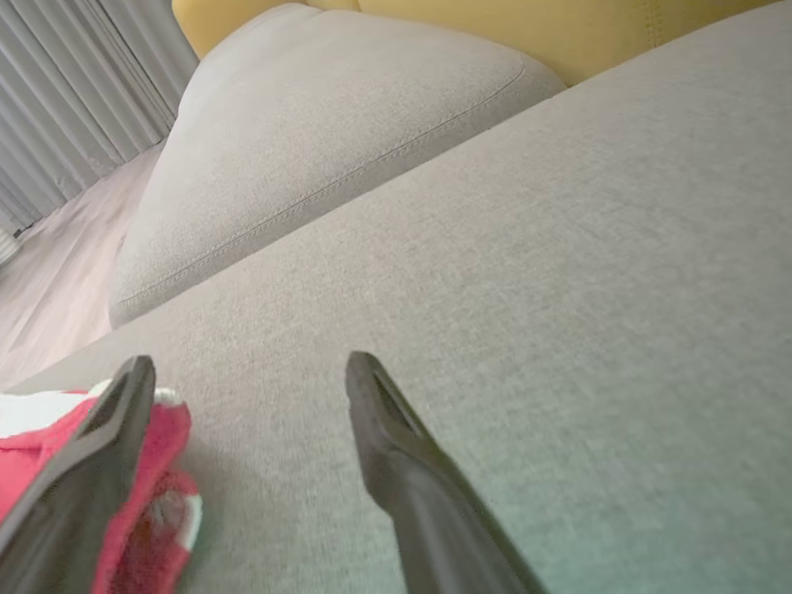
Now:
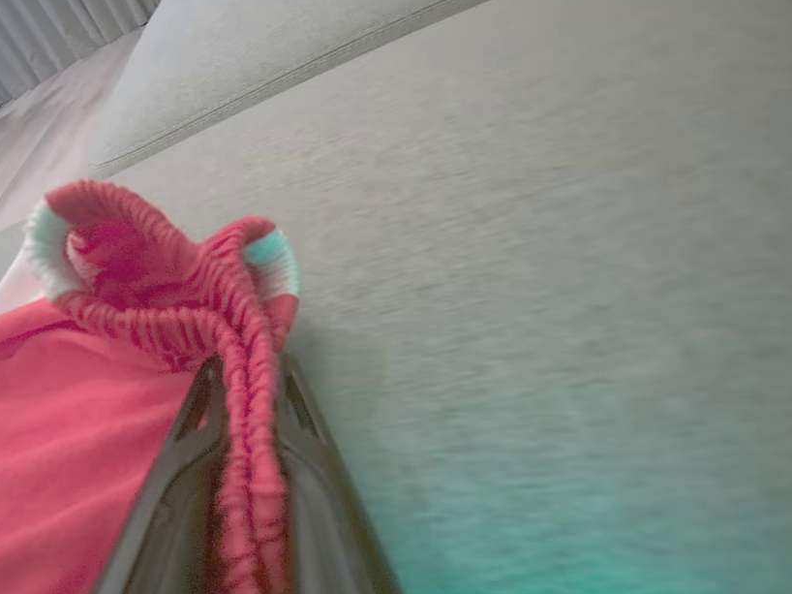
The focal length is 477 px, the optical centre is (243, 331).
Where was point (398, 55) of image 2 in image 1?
[341, 232]
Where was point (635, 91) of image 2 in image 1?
[494, 289]
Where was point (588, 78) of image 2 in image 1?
[464, 275]
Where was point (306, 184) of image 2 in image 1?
[265, 362]
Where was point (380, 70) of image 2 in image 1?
[327, 248]
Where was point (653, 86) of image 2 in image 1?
[506, 285]
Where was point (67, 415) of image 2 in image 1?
hidden
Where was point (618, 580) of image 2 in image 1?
out of view
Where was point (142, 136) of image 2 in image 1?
[153, 277]
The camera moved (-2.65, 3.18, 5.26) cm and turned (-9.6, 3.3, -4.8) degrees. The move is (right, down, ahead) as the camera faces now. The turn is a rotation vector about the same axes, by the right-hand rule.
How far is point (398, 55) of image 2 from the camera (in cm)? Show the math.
In image 1: (341, 232)
Lens distortion: small
Corrected for the turn = (341, 232) rotated by (9.6, -3.3, 4.8) degrees = (328, 154)
Shift in y = 154 - 55 = 99 px
Pixels from centre = 154 - 331 = -177 px
Depth = (focal length · move down - pixels from centre · move ahead) / shift = (477 · 3.18 - (-177) · 5.26) / 99 = (1516.86 - (-931.02)) / 99 = 2447.88 / 99 = 24.7 cm
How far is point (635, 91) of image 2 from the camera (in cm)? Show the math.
In image 1: (494, 289)
Lens distortion: too large to triangulate
Depth by eye ≈ 13.9 cm
